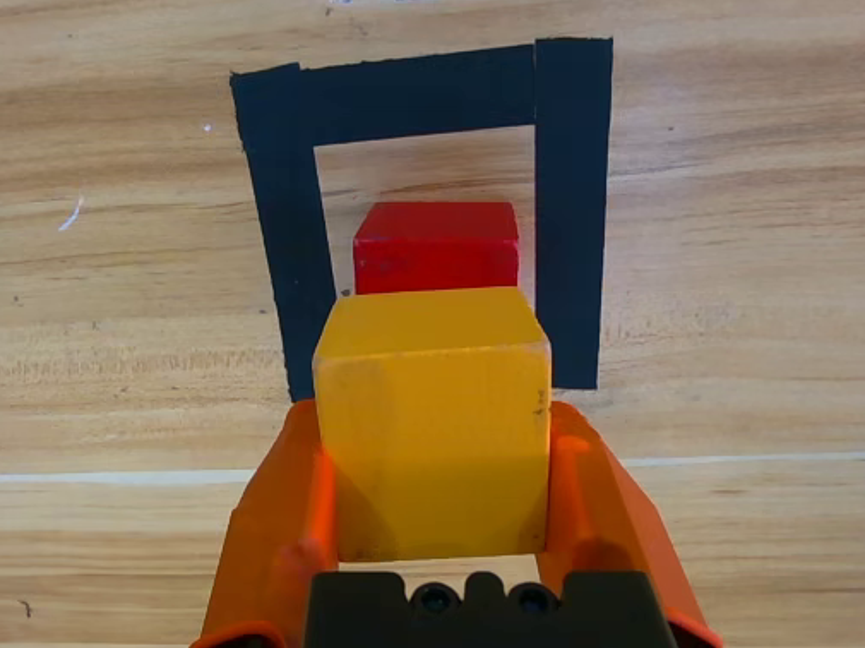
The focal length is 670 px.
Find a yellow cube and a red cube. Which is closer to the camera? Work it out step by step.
Yellow cube: at (434, 412), depth ≈ 11.6 cm
Red cube: at (437, 246), depth ≈ 15.9 cm
Comparison: 11.6 < 15.9
Closer to the camera: yellow cube
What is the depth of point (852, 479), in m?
0.226
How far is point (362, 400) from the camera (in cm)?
11.5
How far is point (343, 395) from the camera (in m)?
0.115
